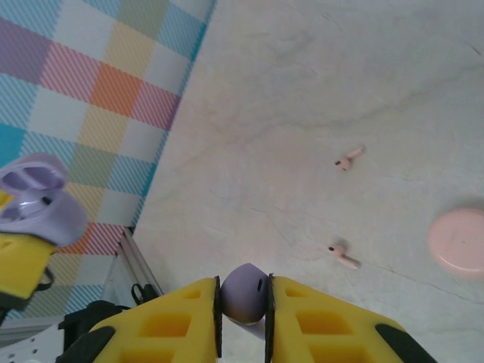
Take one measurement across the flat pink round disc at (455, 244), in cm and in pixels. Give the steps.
Actual size ~ 4.6 cm
Edges: (455, 209), (455, 274)
Size in the image = 274 - 209 = 65 px
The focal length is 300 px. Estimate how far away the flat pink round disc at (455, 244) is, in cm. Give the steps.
Depth = focal length * actual size / size in the image = 300 * 4.6 / 65 = 21.2 cm
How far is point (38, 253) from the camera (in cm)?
15.9
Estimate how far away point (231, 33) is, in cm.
54.5
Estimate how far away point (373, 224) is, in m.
0.273
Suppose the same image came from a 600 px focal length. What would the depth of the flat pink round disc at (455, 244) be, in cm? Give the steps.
Depth = focal length * actual size / size in the image = 600 * 4.6 / 65 = 42.5 cm
